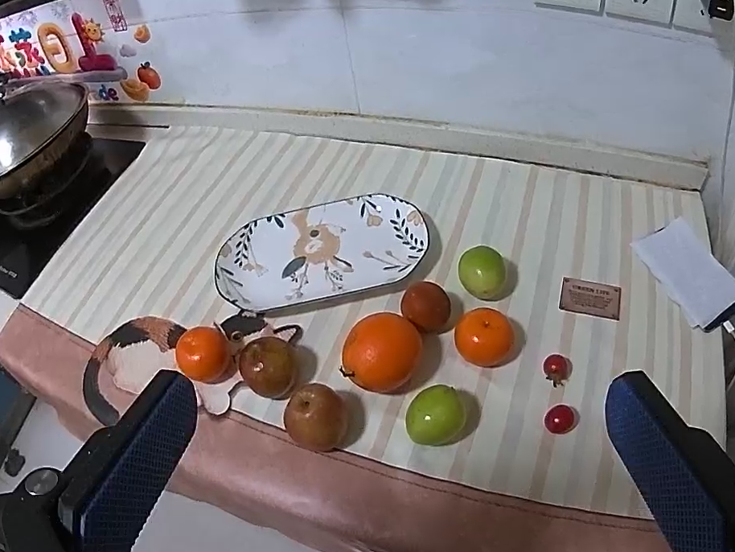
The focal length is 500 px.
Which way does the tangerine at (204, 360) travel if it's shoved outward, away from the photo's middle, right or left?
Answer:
Left.
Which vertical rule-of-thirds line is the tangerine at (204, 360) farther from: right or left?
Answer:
Right.
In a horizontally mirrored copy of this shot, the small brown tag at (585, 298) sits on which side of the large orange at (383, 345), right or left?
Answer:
Left.
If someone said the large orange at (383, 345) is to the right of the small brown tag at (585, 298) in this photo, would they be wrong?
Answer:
Yes.
